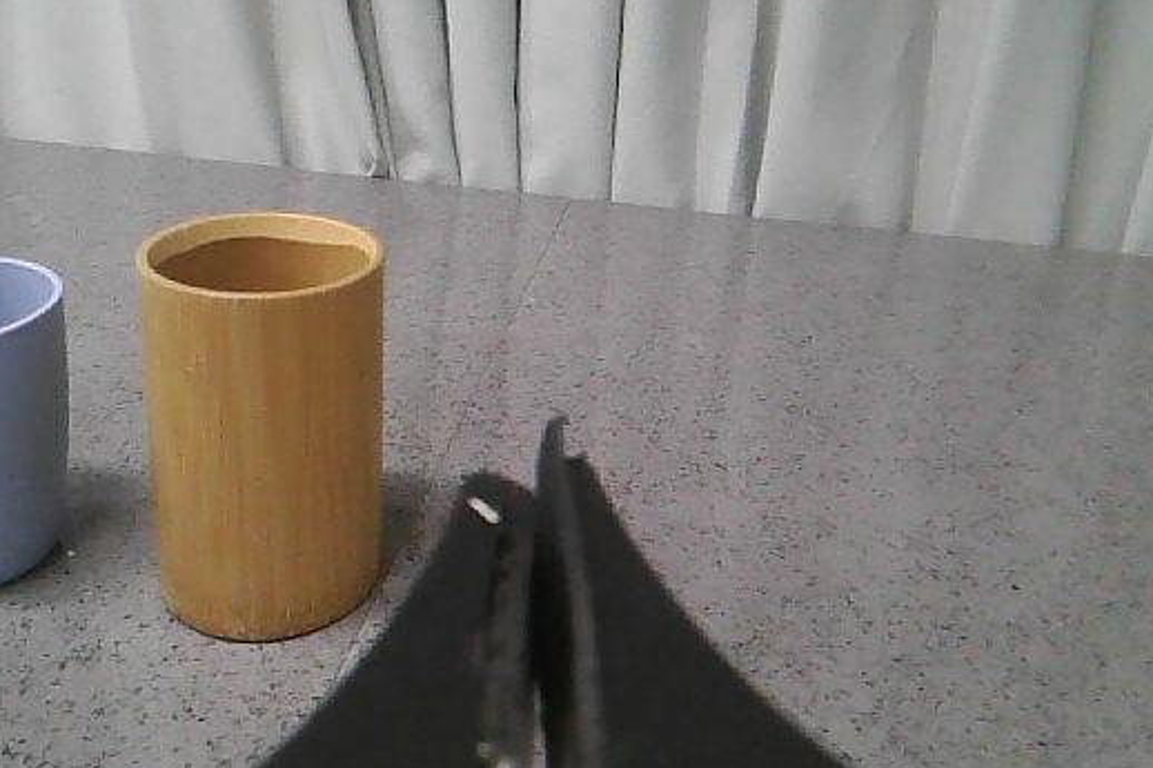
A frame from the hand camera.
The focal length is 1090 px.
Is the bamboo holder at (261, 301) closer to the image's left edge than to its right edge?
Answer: yes
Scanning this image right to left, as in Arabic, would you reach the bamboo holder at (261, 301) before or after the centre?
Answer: after
